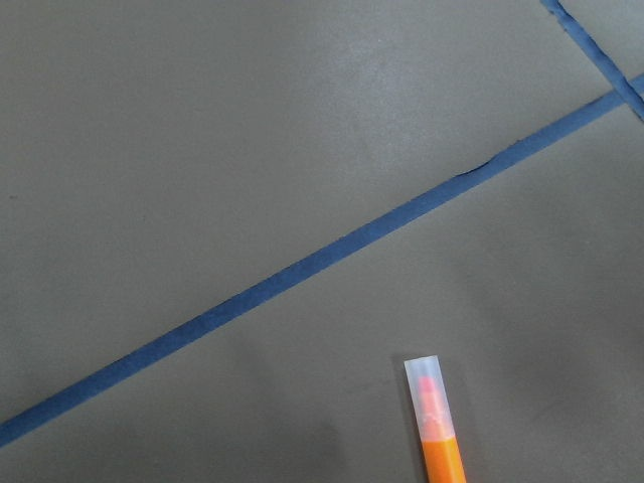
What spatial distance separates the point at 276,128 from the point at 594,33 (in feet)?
0.65

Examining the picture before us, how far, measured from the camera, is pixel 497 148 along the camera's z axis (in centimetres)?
25.7

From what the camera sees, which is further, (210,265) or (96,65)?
(96,65)

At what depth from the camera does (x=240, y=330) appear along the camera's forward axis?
0.23 m

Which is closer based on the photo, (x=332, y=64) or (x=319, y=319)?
(x=319, y=319)

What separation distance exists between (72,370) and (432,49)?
0.26 metres

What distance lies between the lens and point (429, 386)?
223 millimetres

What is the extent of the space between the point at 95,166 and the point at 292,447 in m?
0.18

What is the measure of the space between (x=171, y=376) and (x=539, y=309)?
0.606ft

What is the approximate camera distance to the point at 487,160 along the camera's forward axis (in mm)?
255

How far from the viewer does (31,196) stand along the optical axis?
0.830 feet

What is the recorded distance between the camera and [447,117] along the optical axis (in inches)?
10.33

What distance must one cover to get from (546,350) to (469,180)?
0.10m

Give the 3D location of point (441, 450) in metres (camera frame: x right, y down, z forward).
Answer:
(0.055, 0.095, 0.215)

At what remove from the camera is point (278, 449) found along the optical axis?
218 millimetres

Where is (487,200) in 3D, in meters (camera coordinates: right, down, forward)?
(0.088, -0.023, 0.249)

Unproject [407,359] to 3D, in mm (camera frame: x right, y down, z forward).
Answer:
(41, 56, 228)

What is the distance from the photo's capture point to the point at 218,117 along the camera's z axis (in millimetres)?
264

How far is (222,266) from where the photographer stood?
0.24 m

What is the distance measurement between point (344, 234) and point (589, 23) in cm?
19.7
